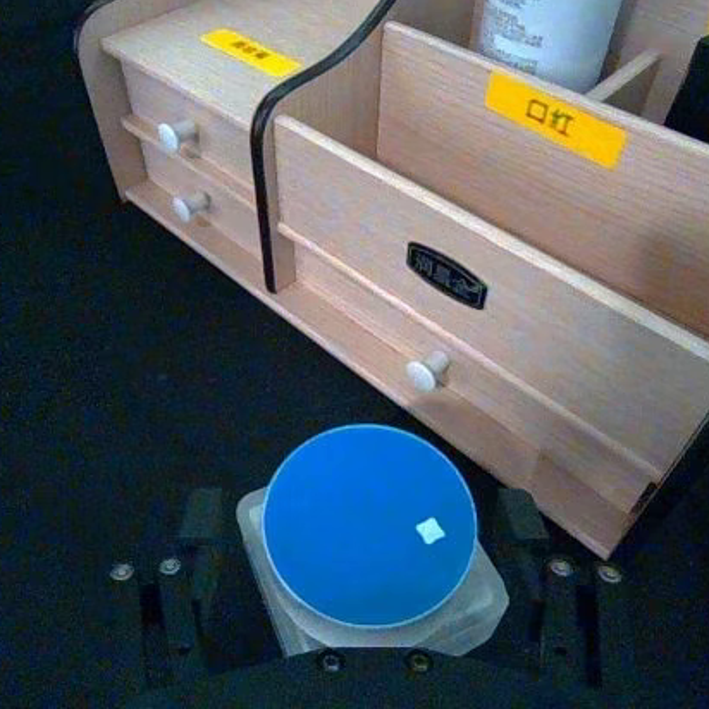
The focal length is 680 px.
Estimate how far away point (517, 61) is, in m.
0.227
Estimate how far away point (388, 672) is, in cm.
10.1
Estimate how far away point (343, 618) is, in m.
0.153
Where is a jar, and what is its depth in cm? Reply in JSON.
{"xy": [369, 539], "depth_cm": 16.5}
